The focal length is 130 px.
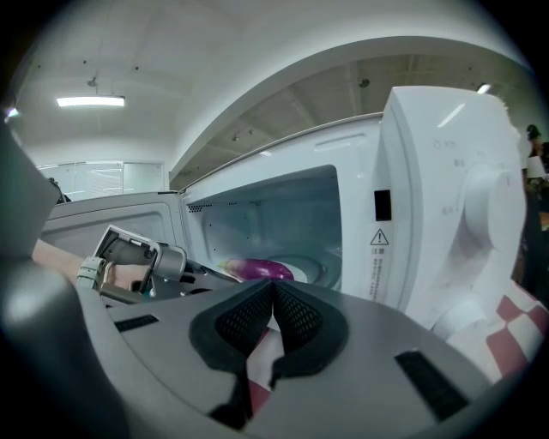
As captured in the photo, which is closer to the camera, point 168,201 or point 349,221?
point 349,221

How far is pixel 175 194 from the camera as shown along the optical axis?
0.759 ft

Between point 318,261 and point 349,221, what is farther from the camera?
point 318,261

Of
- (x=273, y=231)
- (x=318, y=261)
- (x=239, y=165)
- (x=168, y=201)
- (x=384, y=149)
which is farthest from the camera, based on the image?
(x=273, y=231)

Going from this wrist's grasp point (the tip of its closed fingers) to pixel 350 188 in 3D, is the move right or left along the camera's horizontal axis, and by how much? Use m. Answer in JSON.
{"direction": "right", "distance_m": 0.064}

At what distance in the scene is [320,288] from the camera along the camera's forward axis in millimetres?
85

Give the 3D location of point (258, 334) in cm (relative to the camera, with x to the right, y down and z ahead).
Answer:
(-1.4, 9.2, 8.1)

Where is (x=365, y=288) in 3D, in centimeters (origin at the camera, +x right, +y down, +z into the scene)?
(7.8, 6.1, 9.1)

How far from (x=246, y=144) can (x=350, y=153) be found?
173.17 inches

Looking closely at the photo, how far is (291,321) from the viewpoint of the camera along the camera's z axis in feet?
0.257

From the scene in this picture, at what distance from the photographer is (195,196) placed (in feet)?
0.717

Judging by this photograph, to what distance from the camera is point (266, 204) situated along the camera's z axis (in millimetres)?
454

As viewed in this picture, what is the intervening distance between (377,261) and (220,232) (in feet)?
1.122

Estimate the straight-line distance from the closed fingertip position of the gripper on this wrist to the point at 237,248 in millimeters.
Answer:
304

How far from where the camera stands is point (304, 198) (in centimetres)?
38.2

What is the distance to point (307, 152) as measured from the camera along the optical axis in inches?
4.10

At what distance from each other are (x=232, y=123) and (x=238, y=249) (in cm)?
176.9

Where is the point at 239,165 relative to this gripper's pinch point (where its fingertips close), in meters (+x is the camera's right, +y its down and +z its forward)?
(-0.037, -0.116, 0.041)

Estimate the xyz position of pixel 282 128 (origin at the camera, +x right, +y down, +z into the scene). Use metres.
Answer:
(0.187, -2.584, 3.279)

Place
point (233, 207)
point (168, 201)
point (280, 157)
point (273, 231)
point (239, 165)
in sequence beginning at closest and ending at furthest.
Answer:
point (280, 157)
point (239, 165)
point (168, 201)
point (233, 207)
point (273, 231)

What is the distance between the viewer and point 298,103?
7.708 feet

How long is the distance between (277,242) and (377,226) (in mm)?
386

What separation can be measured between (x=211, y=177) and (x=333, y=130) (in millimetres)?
173

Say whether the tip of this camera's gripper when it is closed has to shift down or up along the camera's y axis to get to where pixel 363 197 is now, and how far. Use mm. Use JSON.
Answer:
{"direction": "up", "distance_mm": 68}

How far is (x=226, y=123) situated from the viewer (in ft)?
4.638

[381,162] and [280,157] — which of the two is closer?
[381,162]

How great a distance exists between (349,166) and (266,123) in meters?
3.821
